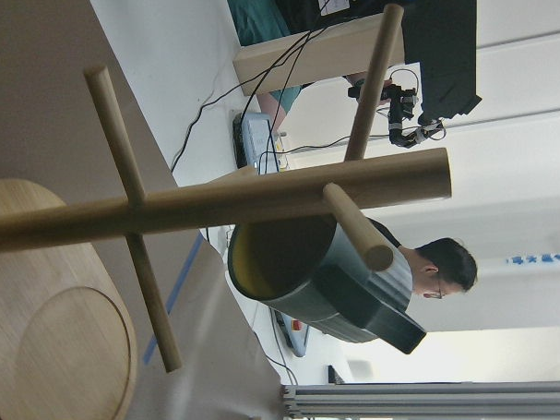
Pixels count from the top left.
How far away does the point at x=415, y=402 sit from the point where this was shot, in cm? Round it.
=> The point at x=415, y=402 sits about 70 cm away.
If you measured straight from the point at x=415, y=402 to the point at x=490, y=158 with a ruler, what would you get, in cm? Round it.
=> Roughly 212 cm.
Which of the point at x=254, y=30 and the point at x=97, y=318 is the camera farther from?
=> the point at x=254, y=30
Tell me how far into the scene the point at x=242, y=54 sits, measured from the camera. Report lengths in cm. Round it.
=> Estimated at 106 cm.
What distance is the point at x=106, y=288 from the camera at, in cm? Round it.
=> Close to 37 cm.
What depth does the camera see the point at x=140, y=23 at, in cm? Round it.
=> Looks like 69 cm.
Could you estimate how far the point at x=490, y=158 is from the camera, in cm? Round it.
=> Approximately 247 cm.
Judging from the image, how far is the point at x=97, y=318 from the point at x=254, y=30, in cm? Round it.
=> Just about 111 cm.
